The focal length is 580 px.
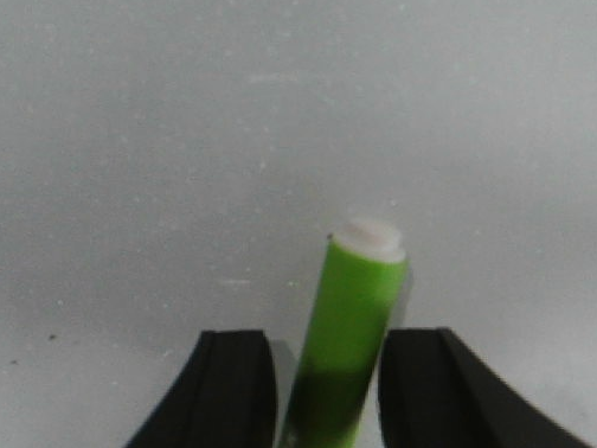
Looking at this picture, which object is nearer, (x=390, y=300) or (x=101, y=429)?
(x=390, y=300)

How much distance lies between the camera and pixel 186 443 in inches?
3.16

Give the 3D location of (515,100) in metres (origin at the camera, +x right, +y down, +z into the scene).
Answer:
(0.043, -0.024, 0.114)

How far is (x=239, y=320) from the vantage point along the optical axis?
0.13 m

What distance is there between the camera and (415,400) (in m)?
0.09

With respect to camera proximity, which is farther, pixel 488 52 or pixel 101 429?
pixel 101 429

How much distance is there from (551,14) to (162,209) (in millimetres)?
86

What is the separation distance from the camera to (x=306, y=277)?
0.407ft

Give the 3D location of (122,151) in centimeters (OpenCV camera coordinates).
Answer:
(-3.6, -1.5, 12.2)

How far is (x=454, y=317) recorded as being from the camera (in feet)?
0.41

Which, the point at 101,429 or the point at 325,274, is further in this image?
the point at 101,429

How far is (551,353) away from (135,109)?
0.330ft

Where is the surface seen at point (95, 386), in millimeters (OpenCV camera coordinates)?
(-45, 36, 132)

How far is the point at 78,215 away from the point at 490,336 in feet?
0.30

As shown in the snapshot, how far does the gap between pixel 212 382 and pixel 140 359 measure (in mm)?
42

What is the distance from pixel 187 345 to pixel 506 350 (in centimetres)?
6.9

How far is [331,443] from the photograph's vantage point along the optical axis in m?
0.11

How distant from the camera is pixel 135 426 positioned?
133mm

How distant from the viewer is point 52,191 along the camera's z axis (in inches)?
4.89

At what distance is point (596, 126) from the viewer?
0.375ft
